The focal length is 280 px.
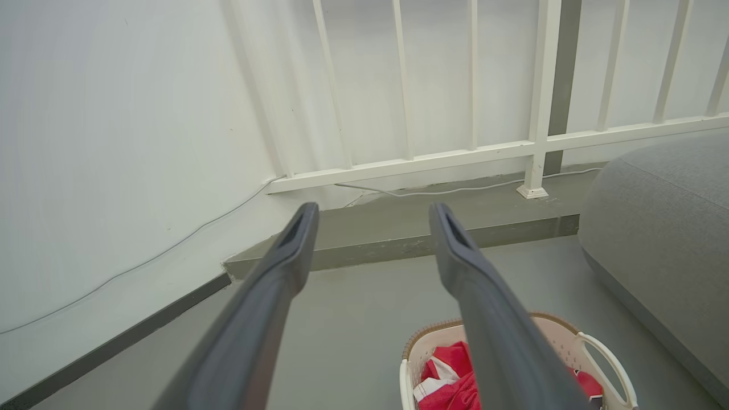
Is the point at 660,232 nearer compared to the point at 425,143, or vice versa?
the point at 660,232

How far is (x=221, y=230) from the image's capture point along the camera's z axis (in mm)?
818

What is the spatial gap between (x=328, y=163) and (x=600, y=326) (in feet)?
2.856

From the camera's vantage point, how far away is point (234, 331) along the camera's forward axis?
0.060 meters

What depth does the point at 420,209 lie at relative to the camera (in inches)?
37.35

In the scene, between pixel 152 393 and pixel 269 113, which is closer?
pixel 152 393

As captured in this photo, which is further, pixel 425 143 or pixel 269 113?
pixel 425 143

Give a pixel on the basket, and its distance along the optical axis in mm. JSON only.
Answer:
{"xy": [598, 348], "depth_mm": 379}

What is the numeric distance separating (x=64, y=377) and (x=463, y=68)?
4.641 ft

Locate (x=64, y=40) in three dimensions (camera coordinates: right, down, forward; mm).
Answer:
(-576, -300, 496)

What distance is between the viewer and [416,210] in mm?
945

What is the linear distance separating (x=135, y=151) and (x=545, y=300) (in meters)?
1.007

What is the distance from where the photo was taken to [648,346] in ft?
1.593

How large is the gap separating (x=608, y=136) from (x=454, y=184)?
49.0 cm

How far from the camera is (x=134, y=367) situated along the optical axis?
64.7 centimetres

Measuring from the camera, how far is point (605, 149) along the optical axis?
102.6cm

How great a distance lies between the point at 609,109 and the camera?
2.635ft

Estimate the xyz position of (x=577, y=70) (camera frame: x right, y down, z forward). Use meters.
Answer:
(0.733, -0.433, 0.929)
